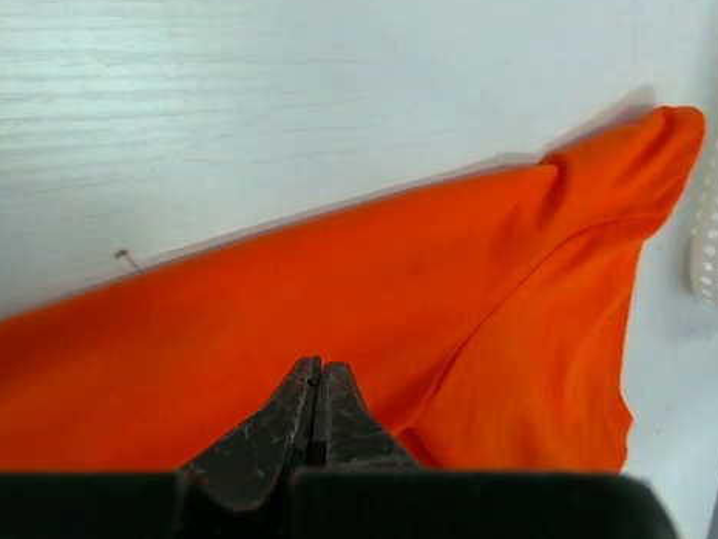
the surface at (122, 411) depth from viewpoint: 18 cm
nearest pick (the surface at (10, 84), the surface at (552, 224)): The surface at (10, 84)
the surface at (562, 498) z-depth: 3 cm
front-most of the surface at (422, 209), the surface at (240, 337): The surface at (240, 337)
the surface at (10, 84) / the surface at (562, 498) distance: 16 cm
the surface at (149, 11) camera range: 16 cm
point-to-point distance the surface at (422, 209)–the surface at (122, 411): 13 cm
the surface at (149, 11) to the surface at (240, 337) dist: 10 cm
